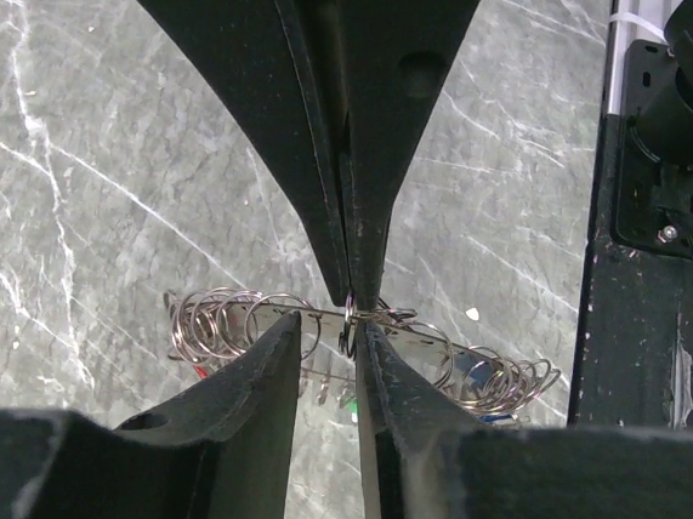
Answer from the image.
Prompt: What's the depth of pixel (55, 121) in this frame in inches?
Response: 16.1 in

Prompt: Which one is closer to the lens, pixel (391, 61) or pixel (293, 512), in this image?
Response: pixel (391, 61)

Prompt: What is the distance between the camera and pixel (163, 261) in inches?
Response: 14.5 in

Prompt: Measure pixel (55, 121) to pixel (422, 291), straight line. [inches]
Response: 12.3 in

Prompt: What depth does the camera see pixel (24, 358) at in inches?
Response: 13.4 in

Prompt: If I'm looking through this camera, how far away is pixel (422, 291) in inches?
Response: 14.4 in

